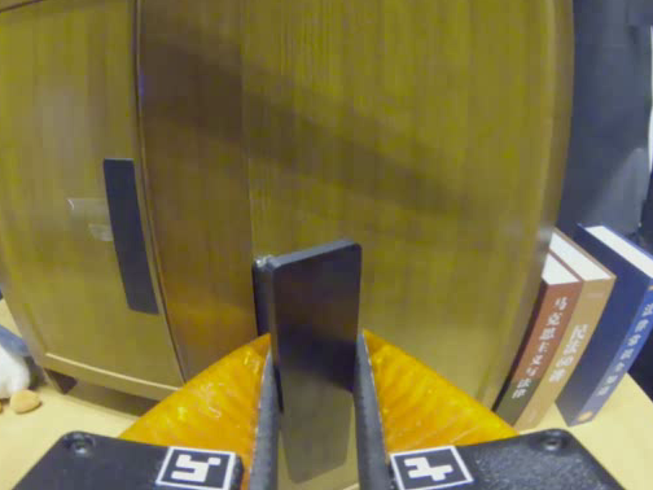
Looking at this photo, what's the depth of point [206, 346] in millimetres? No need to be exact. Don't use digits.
one hundred forty-eight millimetres
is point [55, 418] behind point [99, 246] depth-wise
yep
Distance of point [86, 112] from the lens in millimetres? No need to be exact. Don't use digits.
two hundred sixty-five millimetres
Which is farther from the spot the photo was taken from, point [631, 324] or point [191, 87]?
point [631, 324]
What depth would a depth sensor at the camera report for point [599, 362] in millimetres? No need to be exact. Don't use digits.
four hundred twenty-six millimetres
